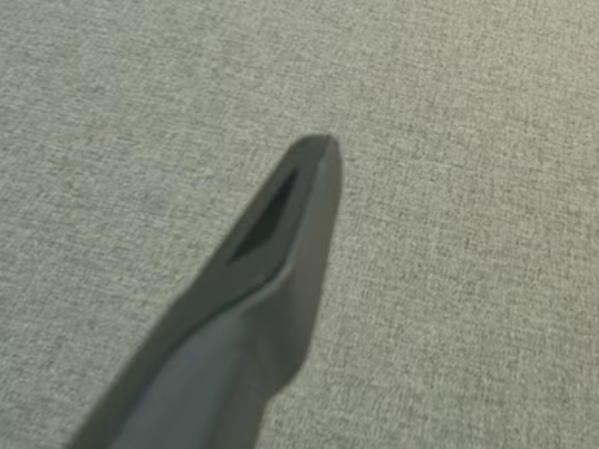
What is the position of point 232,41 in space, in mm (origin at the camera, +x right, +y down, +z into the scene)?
(-24, -68, 282)

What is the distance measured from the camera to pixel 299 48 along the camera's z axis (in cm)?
28.2

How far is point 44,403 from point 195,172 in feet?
0.254

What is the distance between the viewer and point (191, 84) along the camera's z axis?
0.268 m

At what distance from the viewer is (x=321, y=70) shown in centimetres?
27.4

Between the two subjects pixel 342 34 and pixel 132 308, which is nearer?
pixel 132 308

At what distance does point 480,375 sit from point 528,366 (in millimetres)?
14

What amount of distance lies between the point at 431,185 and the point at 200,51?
98mm

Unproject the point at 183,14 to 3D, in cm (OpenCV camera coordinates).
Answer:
(-4.3, -8.0, 29.0)

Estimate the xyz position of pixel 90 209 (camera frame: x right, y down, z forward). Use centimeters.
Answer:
(-5.9, -0.6, 23.8)

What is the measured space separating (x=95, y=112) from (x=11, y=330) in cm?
7.7

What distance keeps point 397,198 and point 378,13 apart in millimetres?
94

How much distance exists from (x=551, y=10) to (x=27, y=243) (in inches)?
8.67

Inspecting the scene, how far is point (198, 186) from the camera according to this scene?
0.797 ft

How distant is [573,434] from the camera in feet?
0.661

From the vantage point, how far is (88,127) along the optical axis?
25.7 centimetres

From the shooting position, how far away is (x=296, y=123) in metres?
0.258

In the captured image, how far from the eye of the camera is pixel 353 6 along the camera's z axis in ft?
0.979

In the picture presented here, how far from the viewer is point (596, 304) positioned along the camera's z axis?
221mm
